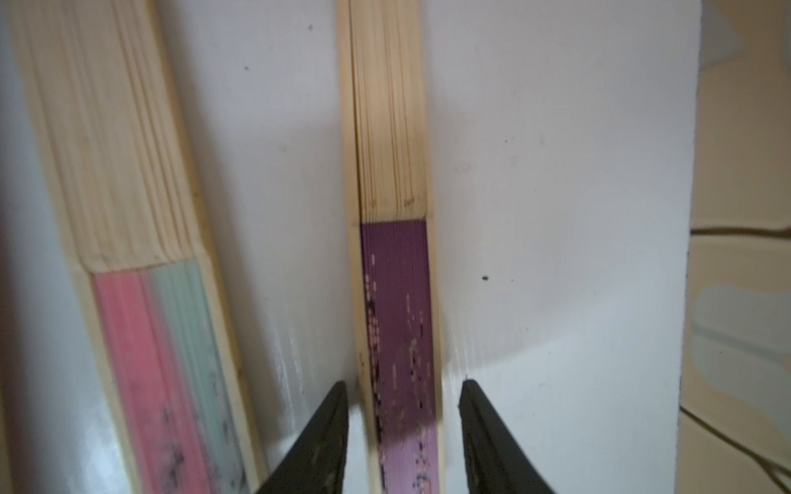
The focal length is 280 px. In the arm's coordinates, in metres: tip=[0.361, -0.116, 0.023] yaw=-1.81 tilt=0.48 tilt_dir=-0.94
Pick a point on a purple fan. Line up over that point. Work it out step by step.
Purple fan: at (396, 321)
Where the gripper would land: (400, 401)
Error right in the picture ~ -0.003 m
Error up in the picture ~ 0.027 m
Picture right, in the arm's axes = (cos(yaw), sin(yaw)) = (cos(-1.81), sin(-1.81)) = (-0.237, -0.972)
Picture up, in the arm's axes = (-sin(yaw), cos(yaw)) = (0.972, -0.237)
Move = error right * picture right + error up * picture up = -0.003 * (-0.237, -0.972) + 0.027 * (0.972, -0.237) = (0.027, -0.003) m
Goal = tip + move = (0.361, -0.116) + (0.027, -0.003) = (0.388, -0.119) m
Length of the move = sqrt(0.027**2 + (-0.003)**2) = 0.027 m
Lined up before moving (within 0.02 m)? 0.027 >= 0.02, so no
